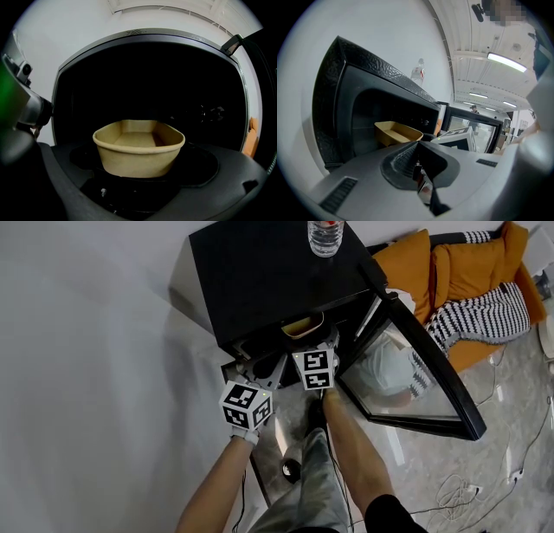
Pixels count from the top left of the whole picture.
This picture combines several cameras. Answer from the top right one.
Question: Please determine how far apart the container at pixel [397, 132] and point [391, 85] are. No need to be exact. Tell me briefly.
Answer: Roughly 236mm.

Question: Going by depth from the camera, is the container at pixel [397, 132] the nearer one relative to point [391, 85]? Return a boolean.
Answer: false

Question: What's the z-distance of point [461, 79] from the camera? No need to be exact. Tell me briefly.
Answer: Depth: 2700mm.

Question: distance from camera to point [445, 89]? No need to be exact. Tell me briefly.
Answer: Estimated at 2025mm.

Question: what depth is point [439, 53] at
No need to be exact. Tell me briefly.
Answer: Looks like 1036mm.

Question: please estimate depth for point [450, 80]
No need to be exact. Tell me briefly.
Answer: Looks like 2482mm.

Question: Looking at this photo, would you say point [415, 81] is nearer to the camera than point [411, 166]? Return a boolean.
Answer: false

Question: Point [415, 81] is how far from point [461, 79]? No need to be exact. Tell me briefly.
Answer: I get 3555mm.

